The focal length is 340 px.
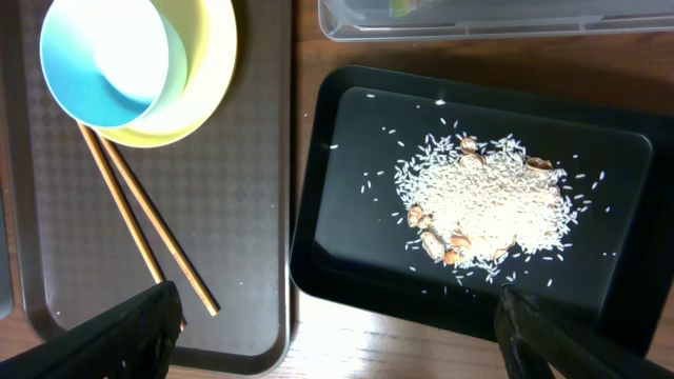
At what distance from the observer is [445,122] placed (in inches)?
11.16

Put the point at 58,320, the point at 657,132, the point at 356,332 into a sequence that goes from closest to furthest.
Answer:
the point at 657,132 → the point at 356,332 → the point at 58,320

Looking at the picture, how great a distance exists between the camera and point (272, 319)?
33.4cm

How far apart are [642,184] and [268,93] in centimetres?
31.4

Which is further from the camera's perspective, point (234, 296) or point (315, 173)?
point (234, 296)

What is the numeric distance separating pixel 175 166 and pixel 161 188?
27 millimetres

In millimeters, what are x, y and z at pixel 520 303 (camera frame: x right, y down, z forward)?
(44, 27, 80)

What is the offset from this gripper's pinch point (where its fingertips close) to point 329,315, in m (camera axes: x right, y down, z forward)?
(-0.004, 0.086, 0.230)

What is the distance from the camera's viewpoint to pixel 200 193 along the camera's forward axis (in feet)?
1.08

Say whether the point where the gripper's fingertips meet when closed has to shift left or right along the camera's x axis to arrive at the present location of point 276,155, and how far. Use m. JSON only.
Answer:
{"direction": "left", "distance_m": 0.052}

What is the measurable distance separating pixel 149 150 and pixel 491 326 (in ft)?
1.15

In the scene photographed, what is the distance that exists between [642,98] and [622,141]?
3.5cm

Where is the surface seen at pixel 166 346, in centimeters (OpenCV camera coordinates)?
(-4.5, 4.3, 9.1)

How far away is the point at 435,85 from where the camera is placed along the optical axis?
0.849 feet

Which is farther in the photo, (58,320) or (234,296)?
(58,320)

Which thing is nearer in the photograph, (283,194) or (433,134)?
(433,134)

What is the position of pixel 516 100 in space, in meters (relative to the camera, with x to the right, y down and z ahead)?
(0.134, -0.064, 0.250)

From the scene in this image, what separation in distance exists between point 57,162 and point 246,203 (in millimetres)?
212

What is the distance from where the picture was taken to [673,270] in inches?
9.37

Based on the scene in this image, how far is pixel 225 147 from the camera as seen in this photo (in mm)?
320

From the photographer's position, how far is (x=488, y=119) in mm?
277

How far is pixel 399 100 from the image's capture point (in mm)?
288

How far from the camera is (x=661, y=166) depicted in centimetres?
25.4

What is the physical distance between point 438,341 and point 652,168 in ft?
0.72

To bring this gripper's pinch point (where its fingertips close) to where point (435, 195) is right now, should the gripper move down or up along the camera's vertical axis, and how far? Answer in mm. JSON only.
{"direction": "up", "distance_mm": 29}

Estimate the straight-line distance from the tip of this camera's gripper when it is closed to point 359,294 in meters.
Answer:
0.21

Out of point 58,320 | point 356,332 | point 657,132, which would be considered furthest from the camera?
point 58,320
